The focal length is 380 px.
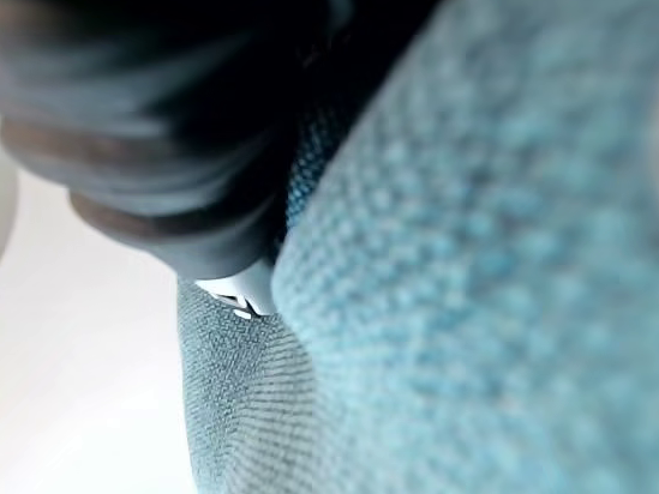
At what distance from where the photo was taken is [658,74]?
4.2cm

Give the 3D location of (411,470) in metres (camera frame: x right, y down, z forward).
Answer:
(0.015, 0.040, 0.068)

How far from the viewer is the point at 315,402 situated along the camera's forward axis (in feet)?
0.330

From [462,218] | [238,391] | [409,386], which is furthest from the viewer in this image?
[238,391]

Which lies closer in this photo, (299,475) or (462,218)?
(462,218)

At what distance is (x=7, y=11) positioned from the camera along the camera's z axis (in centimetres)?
5.9

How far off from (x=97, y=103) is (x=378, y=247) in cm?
6.3

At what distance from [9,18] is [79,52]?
0.043 ft

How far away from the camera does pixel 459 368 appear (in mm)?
68

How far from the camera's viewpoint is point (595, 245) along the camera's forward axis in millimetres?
58

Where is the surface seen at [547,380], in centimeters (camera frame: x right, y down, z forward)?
(3.3, 2.0, 6.0)

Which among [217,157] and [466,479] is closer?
[466,479]

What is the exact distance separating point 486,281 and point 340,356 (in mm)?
42

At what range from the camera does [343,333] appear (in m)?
0.088

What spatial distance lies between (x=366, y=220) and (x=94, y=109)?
61 millimetres

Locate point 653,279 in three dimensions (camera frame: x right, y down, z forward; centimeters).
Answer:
(4.3, 0.5, 5.5)

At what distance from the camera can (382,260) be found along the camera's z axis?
64 millimetres

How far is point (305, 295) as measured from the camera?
98mm

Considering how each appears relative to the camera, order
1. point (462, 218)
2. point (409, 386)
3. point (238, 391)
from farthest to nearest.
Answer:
point (238, 391) > point (409, 386) > point (462, 218)

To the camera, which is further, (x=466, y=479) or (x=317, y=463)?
(x=317, y=463)

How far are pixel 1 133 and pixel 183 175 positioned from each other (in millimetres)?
41

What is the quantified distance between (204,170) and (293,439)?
0.074 meters

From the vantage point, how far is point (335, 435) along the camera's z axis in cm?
8.8
